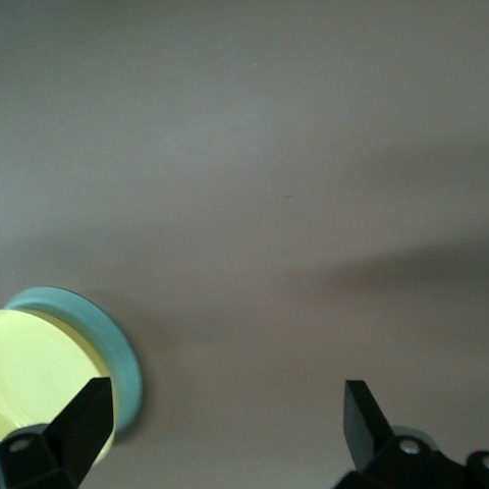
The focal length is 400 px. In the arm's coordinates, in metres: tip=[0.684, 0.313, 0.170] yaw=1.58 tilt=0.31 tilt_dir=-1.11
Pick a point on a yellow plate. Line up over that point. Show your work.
Yellow plate: pixel (24, 362)
Where the gripper would land: (301, 269)
Error right in the image ≈ -0.288 m
Error up in the image ≈ -0.120 m
Image right, in the arm's axes = (cos(yaw), sin(yaw)) = (cos(1.58), sin(1.58)) = (-0.009, 1.000)
Image up, in the arm's axes = (-sin(yaw), cos(yaw)) = (-1.000, -0.009)
Move = error right * image right + error up * image up = -0.288 * (-0.009, 1.000) + (-0.120) * (-1.000, -0.009) = (0.123, -0.287) m
New position = tip + move = (0.684, 0.313) + (0.123, -0.287) = (0.807, 0.026) m
Distance to move = sqrt(0.123^2 + (-0.287)^2) = 0.312 m
Lined up before the move (within 0.02 m)? 0.312 >= 0.02, so no
